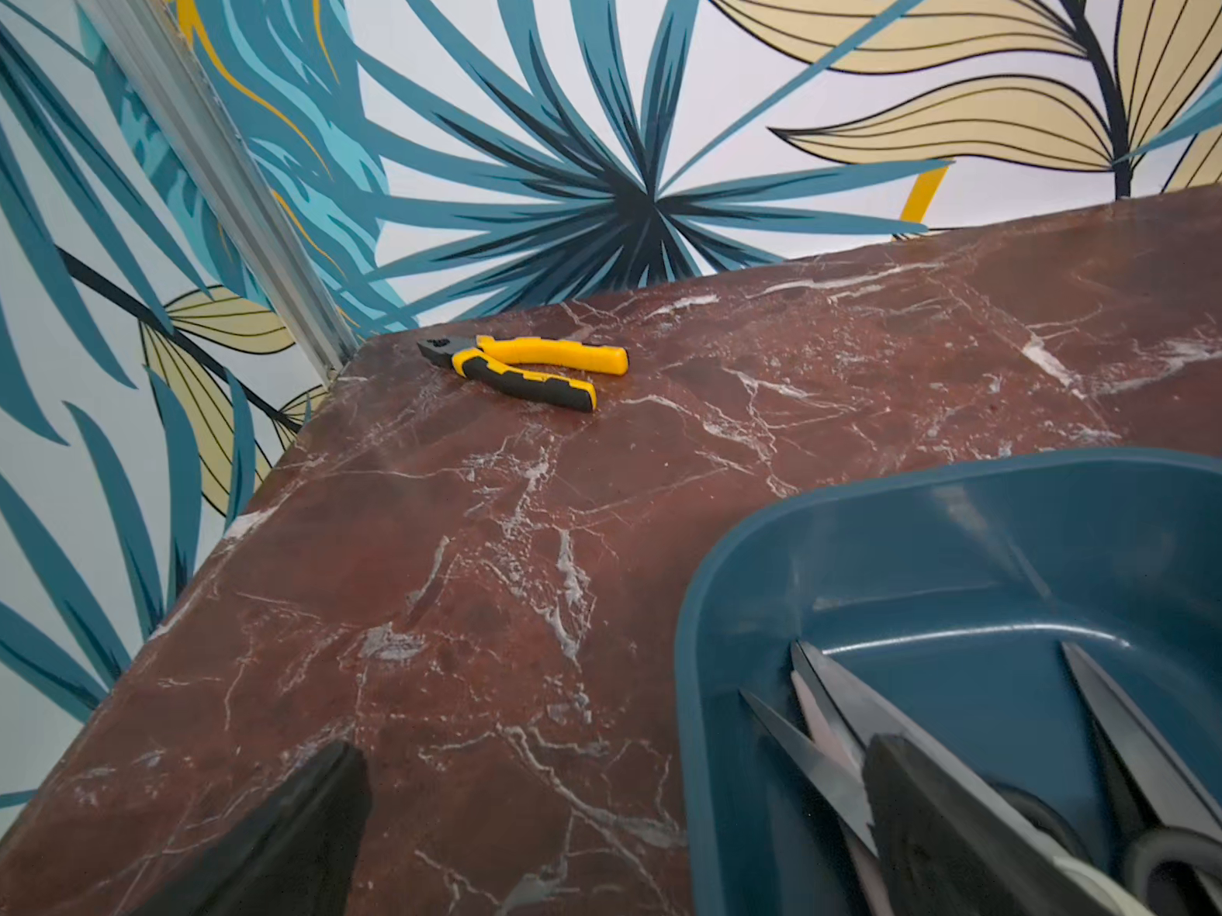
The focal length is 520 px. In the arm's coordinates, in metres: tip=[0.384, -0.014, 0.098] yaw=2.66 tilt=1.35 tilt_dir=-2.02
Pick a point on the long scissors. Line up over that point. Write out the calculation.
Long scissors: pixel (1192, 828)
Where the gripper would land: (665, 894)
Error right in the image ≈ 0.131 m
Error up in the image ≈ 0.003 m
Image right, in the arm's axes = (cos(yaw), sin(yaw)) = (cos(2.66), sin(2.66)) = (-0.886, 0.463)
Image up, in the arm's axes = (-sin(yaw), cos(yaw)) = (-0.463, -0.886)
Move = error right × image right + error up × image up = 0.131 × (-0.886, 0.463) + 0.003 × (-0.463, -0.886) = (-0.117, 0.058) m
Target = tip + move = (0.384, -0.014) + (-0.117, 0.058) = (0.267, 0.044) m
Length of the move = √((-0.117)² + 0.058²) = 0.131 m
Lined up before the move (within 0.02 m)? 0.131 ≥ 0.02, so no
